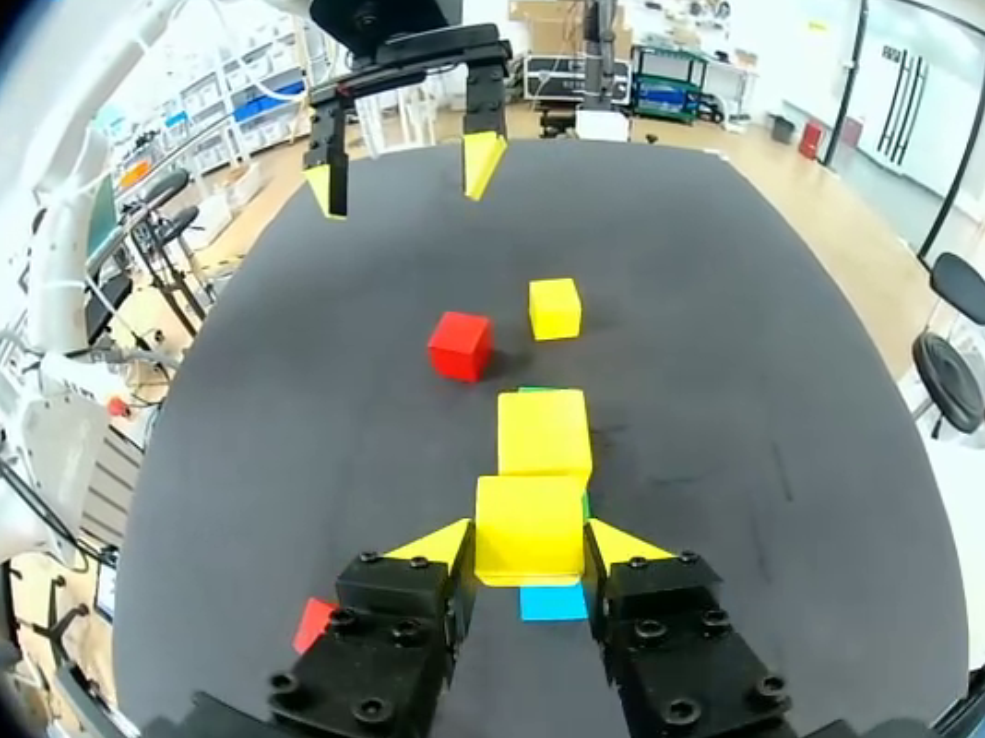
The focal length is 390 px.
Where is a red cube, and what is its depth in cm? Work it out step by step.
Position in the image: (460, 345)
Endpoints: (453, 377), (466, 314)
Apparent size = √((466 - 453)² + (377 - 314)²) = 64 px
Physical size ≈ 4.1 cm
Distance = focal length × physical size / apparent size = 390 × 4.1 / 64 = 25.0 cm
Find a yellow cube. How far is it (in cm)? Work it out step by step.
Position in the image: (554, 305)
Endpoints: (553, 281), (558, 338)
Apparent size = √((558 - 553)² + (338 - 281)²) = 57 px
Physical size ≈ 3.9 cm
Distance = focal length × physical size / apparent size = 390 × 3.9 / 57 = 26.7 cm
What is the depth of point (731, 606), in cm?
16.4
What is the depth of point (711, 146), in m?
2.639
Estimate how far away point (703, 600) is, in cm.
6.6
